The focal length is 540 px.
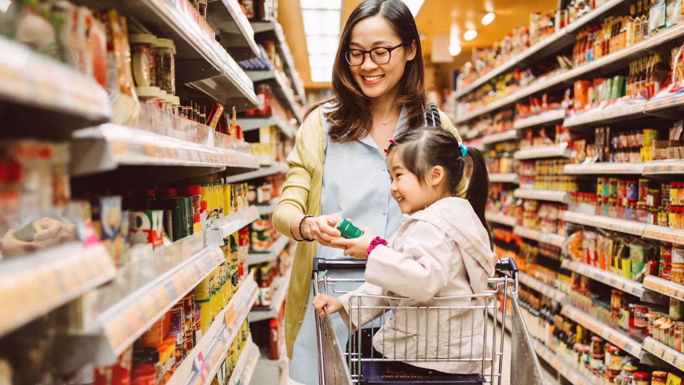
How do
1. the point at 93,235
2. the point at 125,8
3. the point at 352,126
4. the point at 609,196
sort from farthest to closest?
1. the point at 609,196
2. the point at 352,126
3. the point at 125,8
4. the point at 93,235

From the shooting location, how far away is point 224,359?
1989 millimetres

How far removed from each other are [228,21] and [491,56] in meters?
4.15

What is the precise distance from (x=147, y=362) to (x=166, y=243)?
275mm

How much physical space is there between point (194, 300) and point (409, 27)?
116 cm

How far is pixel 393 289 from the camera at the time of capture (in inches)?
51.8

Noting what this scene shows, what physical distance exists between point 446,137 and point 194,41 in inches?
28.5

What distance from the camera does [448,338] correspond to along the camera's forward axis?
1.37 metres

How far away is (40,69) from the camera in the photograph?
24.9 inches

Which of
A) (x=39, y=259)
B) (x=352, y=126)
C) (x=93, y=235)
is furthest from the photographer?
(x=352, y=126)

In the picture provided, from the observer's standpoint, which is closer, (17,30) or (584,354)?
(17,30)

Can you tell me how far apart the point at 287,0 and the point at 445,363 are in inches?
234

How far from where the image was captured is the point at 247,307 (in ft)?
8.32

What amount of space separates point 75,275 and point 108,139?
212 millimetres

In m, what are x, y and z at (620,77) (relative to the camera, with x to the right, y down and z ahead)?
(1.69, -0.70, 3.31)

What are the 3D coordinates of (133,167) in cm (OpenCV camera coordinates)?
(-51, -6, 132)

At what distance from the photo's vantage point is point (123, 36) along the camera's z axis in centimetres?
109

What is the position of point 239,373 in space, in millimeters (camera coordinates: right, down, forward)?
(-452, 796, 2387)

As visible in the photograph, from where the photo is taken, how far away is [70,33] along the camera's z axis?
83 cm

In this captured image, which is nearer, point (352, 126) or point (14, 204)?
point (14, 204)

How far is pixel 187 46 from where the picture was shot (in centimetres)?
164

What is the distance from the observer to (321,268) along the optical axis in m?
1.63

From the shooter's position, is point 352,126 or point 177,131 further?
point 352,126
